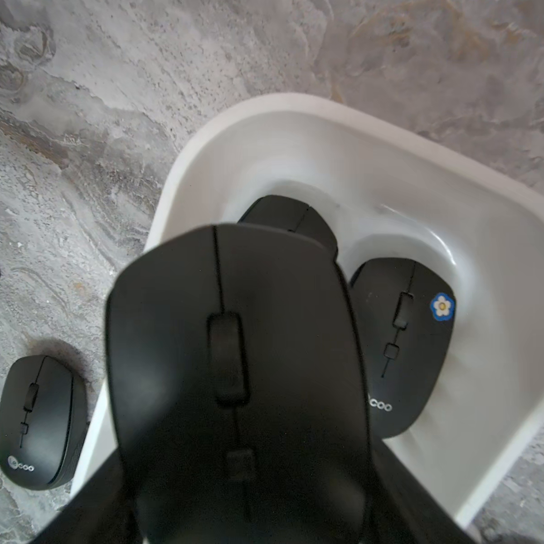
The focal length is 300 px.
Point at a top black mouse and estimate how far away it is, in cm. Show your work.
Position in the image: (273, 412)
Edge pixels: (110, 394), (363, 379)
Span in the image = sqrt((363 - 110)**2 + (394 - 379)**2) = 253 px
Physical span ~ 5.4 cm
Distance = focal length * physical span / span in the image = 300 * 5.4 / 253 = 6.4 cm
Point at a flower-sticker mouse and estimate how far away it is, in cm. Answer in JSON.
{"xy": [442, 303], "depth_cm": 15.1}
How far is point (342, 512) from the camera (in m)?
0.067
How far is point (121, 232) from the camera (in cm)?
19.8
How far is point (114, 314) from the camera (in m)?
0.066
